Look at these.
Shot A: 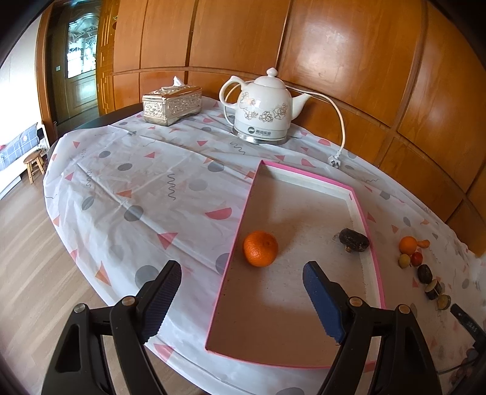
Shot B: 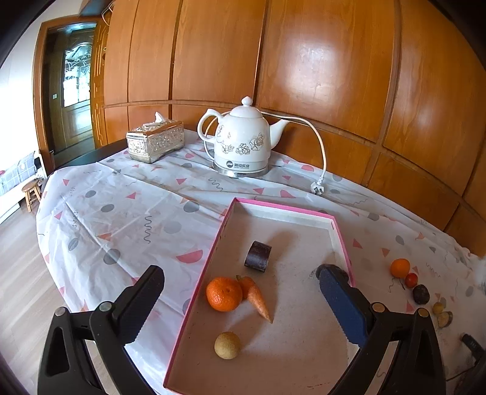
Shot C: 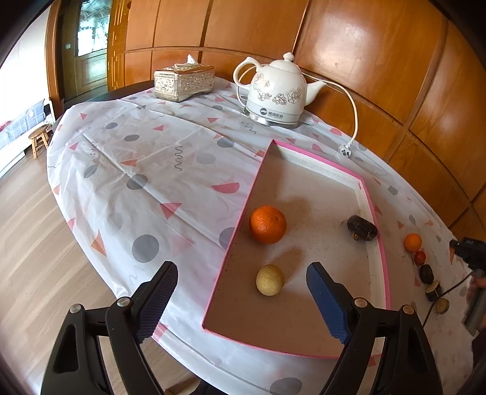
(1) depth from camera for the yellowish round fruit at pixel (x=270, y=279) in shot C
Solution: 147 mm
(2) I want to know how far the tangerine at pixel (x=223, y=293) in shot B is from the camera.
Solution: 172 mm
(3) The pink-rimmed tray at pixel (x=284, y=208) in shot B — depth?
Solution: 319 mm
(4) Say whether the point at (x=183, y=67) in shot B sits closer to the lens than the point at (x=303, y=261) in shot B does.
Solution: no
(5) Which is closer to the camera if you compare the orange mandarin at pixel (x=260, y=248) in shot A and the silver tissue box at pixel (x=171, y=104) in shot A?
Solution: the orange mandarin
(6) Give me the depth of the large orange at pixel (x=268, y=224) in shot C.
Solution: 174 mm
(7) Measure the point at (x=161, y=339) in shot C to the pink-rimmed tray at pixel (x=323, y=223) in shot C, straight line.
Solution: 239 mm
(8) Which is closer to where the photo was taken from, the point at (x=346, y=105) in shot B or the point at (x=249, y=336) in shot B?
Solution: the point at (x=249, y=336) in shot B
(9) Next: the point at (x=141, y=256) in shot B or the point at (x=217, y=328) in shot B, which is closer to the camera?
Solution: the point at (x=217, y=328) in shot B
